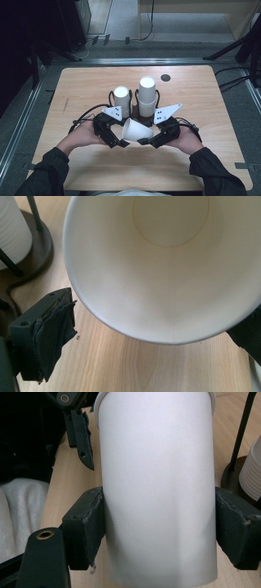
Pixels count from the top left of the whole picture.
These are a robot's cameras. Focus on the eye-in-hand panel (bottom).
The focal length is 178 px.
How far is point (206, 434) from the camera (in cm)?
8.2
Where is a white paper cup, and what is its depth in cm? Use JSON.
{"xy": [158, 486], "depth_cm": 7.4}
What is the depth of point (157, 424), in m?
0.073
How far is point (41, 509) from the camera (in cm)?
26.9
